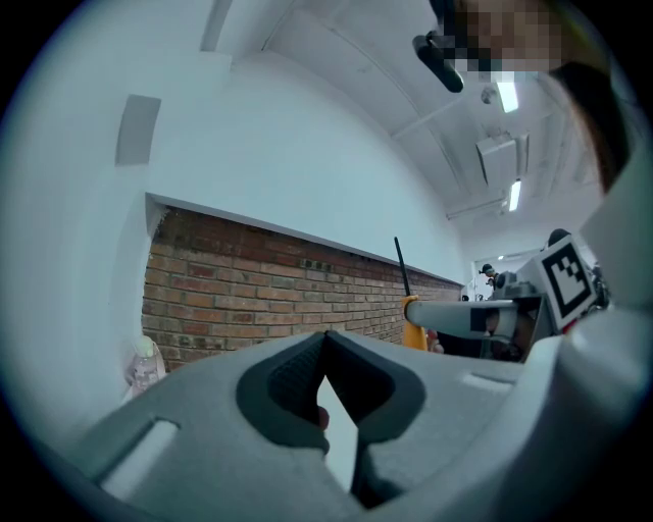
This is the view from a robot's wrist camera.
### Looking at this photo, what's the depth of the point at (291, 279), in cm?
75.8 centimeters.

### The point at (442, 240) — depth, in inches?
86.5 inches.

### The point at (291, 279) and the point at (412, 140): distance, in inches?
97.3 inches.

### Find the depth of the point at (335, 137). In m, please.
0.914 meters.

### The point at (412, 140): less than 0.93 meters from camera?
No.

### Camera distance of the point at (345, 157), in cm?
93.8 centimeters.

